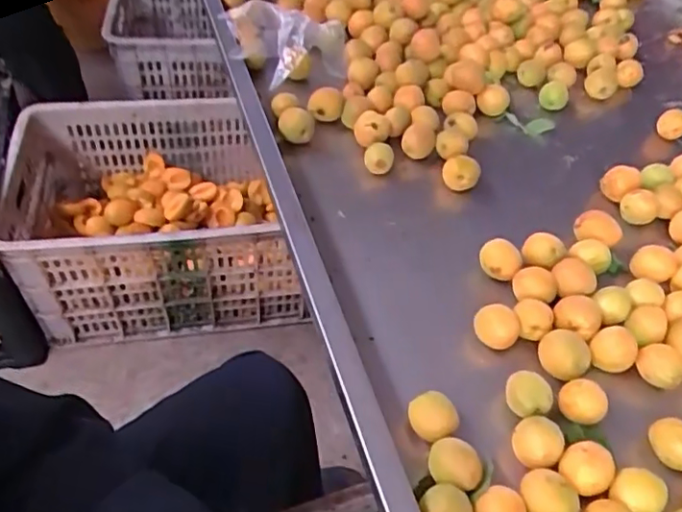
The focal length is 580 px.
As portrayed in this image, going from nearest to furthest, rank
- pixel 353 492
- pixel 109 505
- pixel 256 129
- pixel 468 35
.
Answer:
pixel 109 505 → pixel 353 492 → pixel 256 129 → pixel 468 35

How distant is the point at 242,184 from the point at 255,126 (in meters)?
0.403

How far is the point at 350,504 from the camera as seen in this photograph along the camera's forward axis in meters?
0.621

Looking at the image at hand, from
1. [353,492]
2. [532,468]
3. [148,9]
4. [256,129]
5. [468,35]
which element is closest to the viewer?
[532,468]

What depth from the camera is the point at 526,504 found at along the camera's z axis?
0.476 metres

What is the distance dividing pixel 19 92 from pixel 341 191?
0.700m

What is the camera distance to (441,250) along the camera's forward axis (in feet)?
2.358

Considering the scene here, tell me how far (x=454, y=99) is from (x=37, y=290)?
700 mm

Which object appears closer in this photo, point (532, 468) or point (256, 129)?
point (532, 468)

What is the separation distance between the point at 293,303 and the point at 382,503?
612mm

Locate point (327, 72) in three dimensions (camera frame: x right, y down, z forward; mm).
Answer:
(-21, -274, 861)

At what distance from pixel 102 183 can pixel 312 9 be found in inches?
20.16

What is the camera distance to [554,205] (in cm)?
78.2

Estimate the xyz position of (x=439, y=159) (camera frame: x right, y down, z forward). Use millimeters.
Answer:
(141, -137, 824)

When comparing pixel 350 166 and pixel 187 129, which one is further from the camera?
pixel 187 129

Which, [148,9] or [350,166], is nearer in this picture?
[350,166]

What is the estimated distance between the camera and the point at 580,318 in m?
0.606

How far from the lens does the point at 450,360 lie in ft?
2.079

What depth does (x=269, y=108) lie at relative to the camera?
79.6 cm

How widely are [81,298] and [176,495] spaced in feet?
2.110

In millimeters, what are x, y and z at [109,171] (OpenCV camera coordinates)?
(-437, -160, 1098)

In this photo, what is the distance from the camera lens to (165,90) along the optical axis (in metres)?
1.220

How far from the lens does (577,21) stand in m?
1.041
